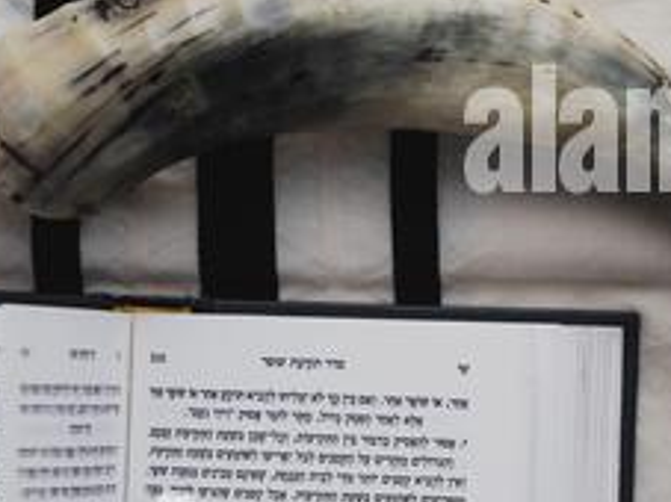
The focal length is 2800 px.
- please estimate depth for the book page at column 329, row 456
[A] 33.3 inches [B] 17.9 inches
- [A] 33.3 inches
